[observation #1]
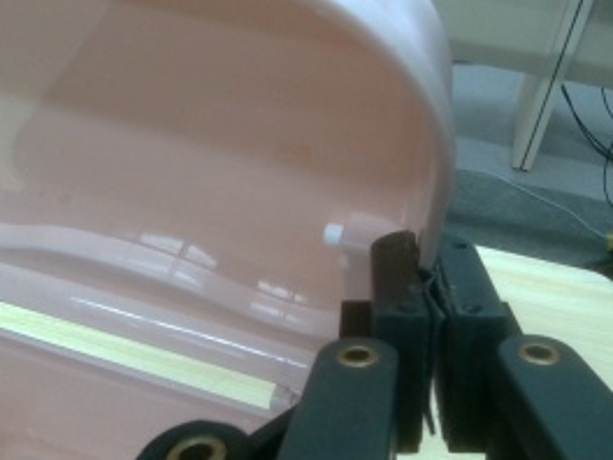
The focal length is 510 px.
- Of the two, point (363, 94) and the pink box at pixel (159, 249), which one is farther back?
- the pink box at pixel (159, 249)
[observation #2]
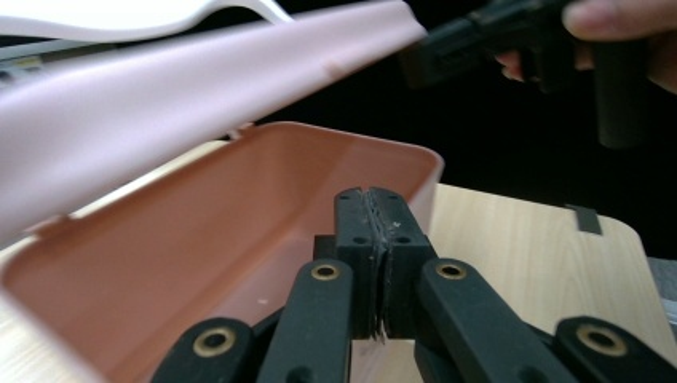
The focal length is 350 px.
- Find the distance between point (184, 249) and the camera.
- 25cm
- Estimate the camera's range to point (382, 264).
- 8cm
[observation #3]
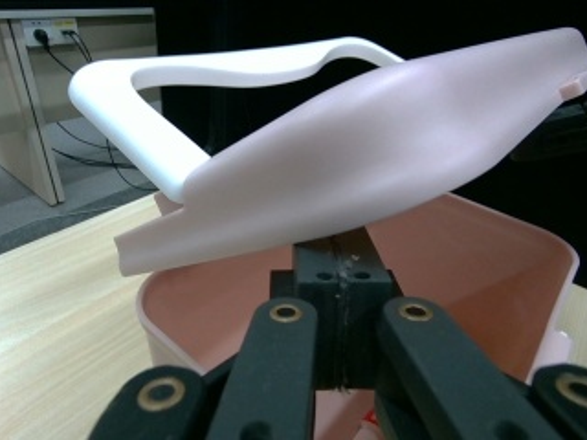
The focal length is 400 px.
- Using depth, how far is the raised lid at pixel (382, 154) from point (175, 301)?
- 16cm
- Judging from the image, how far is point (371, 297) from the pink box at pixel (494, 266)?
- 24cm
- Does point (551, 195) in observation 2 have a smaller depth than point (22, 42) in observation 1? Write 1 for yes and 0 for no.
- 0
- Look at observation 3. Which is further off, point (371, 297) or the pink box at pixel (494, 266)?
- the pink box at pixel (494, 266)
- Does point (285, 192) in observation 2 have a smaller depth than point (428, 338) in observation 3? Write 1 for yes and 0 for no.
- 0
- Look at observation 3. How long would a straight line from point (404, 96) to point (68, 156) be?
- 205cm
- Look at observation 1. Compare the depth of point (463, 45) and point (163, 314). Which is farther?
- point (463, 45)
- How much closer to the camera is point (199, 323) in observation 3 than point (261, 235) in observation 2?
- 10cm
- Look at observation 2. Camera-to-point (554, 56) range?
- 18cm
